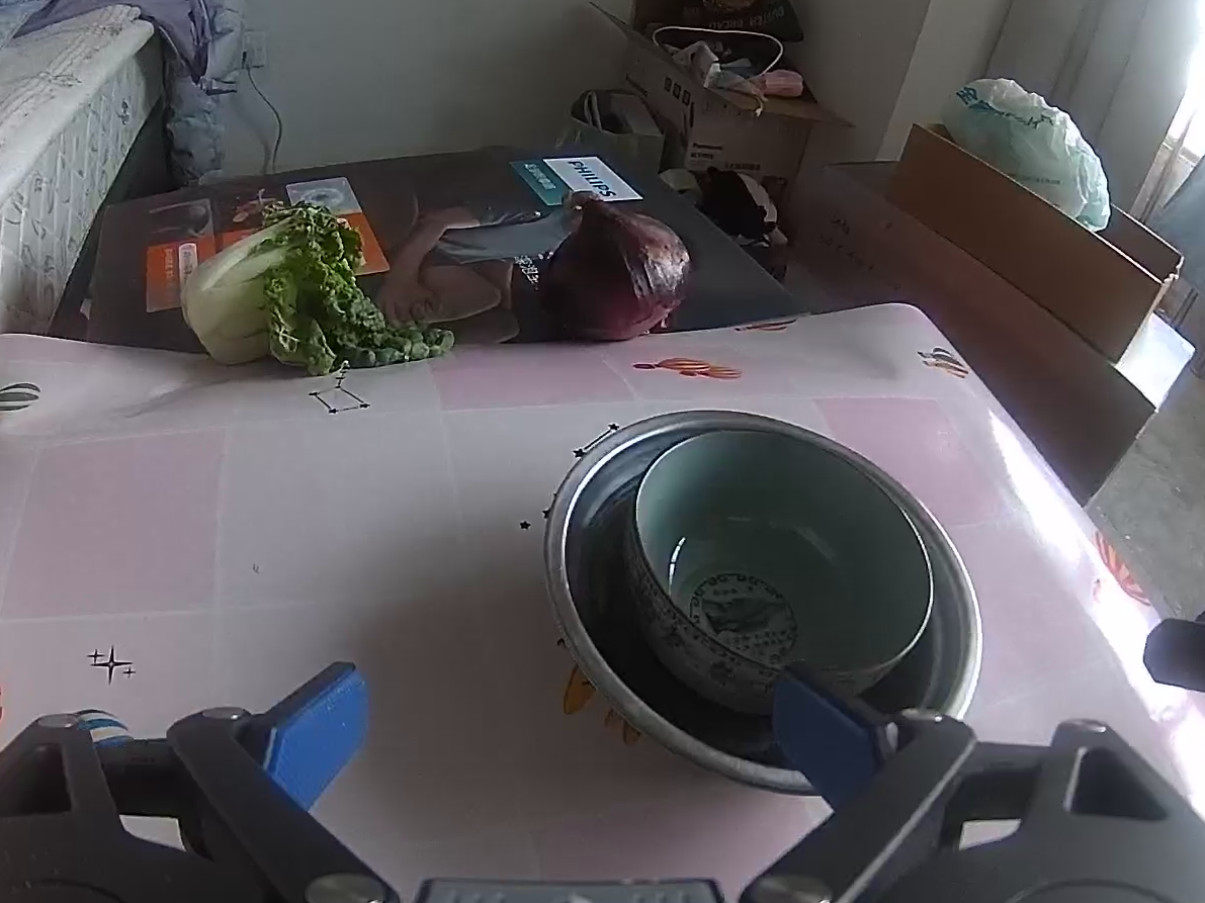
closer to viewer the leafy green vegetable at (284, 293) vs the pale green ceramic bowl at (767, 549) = pale green ceramic bowl
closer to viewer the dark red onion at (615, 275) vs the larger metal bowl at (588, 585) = larger metal bowl
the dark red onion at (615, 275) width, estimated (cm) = 9
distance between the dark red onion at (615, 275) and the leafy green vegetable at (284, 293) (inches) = 8
